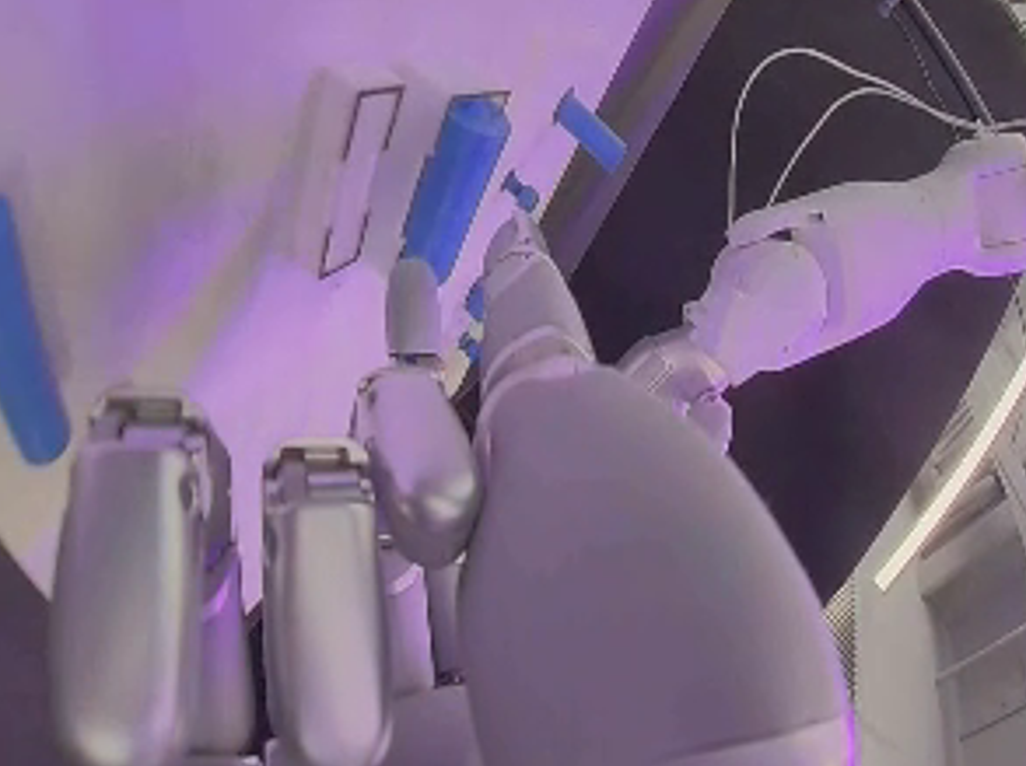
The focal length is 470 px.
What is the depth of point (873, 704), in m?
1.485
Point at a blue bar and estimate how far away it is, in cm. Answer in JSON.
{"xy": [569, 113], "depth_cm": 23.5}
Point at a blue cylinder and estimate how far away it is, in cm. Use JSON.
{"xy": [474, 131], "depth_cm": 14.2}
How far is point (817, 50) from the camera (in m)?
0.538
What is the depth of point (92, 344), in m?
0.088
